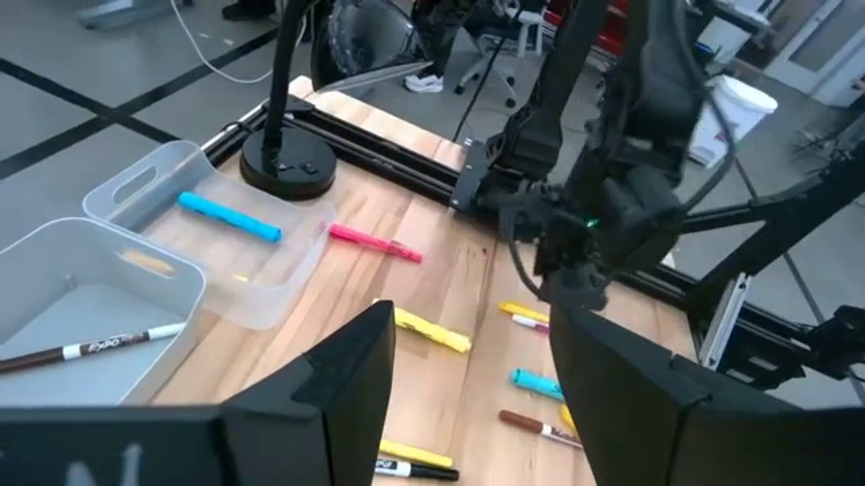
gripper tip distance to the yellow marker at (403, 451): 34 centimetres
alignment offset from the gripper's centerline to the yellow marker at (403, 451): 4 centimetres left, 26 centimetres down
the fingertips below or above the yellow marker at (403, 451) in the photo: above
